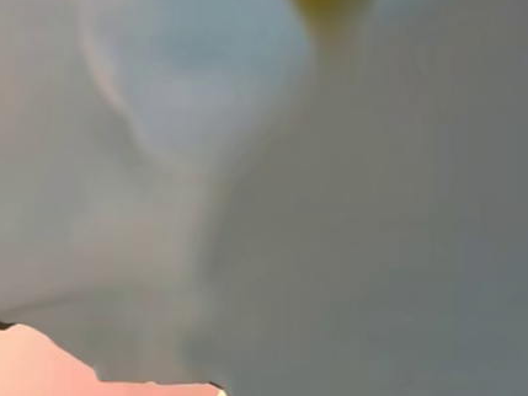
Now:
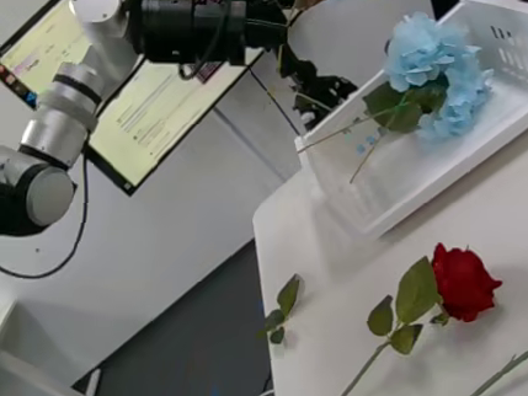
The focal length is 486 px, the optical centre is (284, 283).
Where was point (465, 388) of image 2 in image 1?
out of view
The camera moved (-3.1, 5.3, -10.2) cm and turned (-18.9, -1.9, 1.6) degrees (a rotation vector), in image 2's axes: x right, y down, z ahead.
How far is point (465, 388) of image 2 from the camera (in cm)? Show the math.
Same point in image 1: out of view, so can't triangulate
Depth ≈ 48.4 cm
